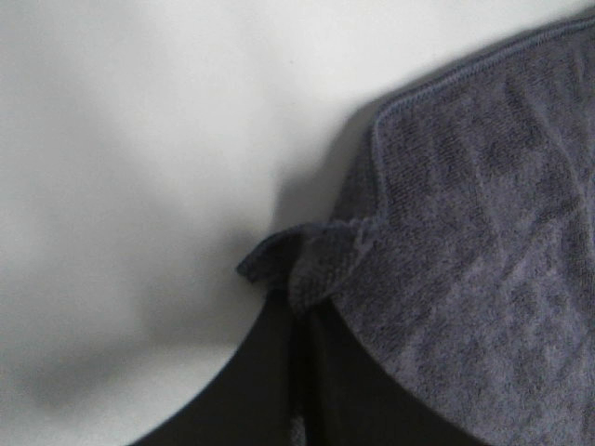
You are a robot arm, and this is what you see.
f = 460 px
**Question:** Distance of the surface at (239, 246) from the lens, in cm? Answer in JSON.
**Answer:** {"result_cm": 12}

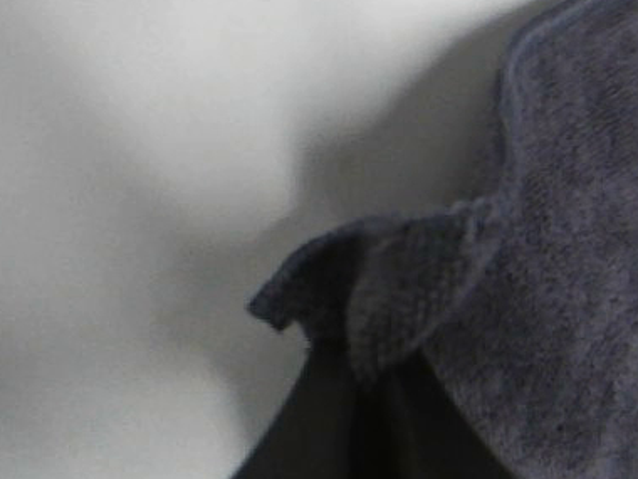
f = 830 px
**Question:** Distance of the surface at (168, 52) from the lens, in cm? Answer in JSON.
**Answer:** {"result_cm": 13}

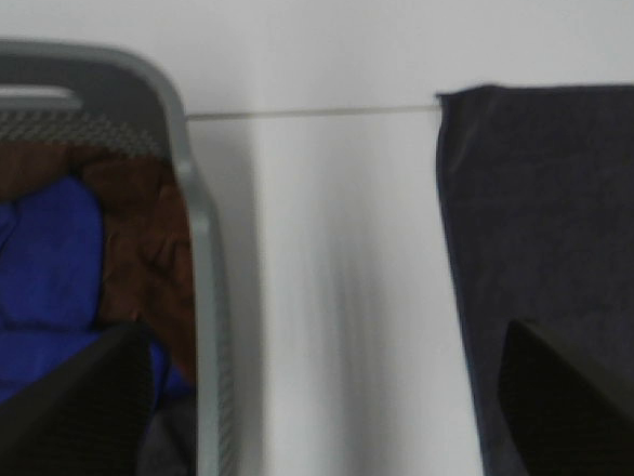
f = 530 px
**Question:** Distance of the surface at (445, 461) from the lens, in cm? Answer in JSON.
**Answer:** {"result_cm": 42}

